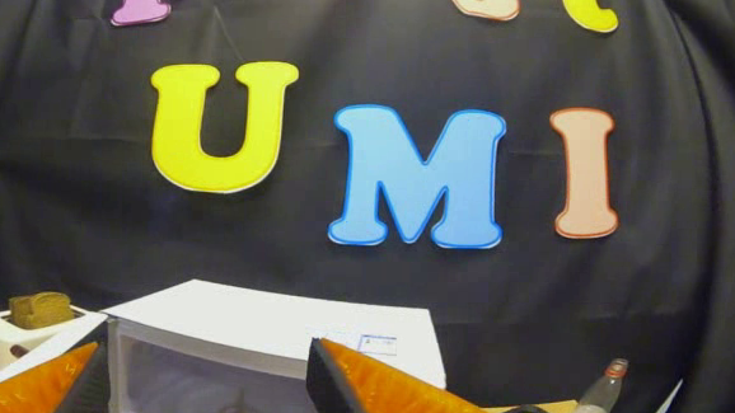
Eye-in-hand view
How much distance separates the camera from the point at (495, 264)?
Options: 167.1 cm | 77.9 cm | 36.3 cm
77.9 cm
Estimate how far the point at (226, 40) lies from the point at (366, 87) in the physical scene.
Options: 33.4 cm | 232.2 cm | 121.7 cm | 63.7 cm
33.4 cm
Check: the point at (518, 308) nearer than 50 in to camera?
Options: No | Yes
Yes
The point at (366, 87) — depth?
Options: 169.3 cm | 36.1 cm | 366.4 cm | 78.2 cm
78.2 cm
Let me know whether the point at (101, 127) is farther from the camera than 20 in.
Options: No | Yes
Yes
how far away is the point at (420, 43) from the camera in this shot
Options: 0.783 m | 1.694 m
0.783 m
